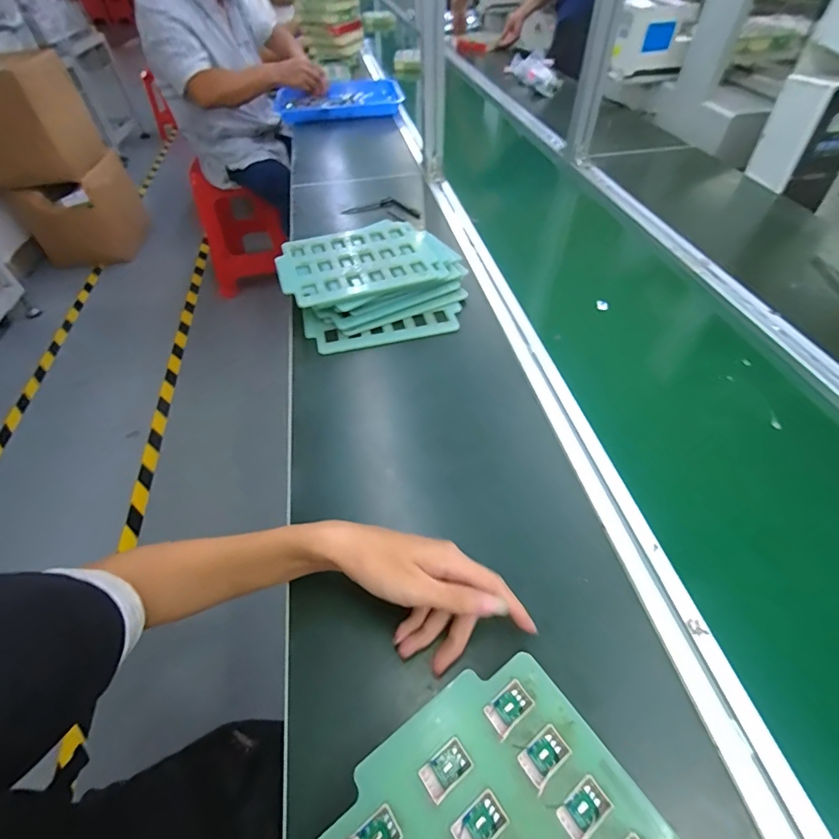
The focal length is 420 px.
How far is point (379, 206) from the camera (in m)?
0.86
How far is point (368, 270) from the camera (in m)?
0.63
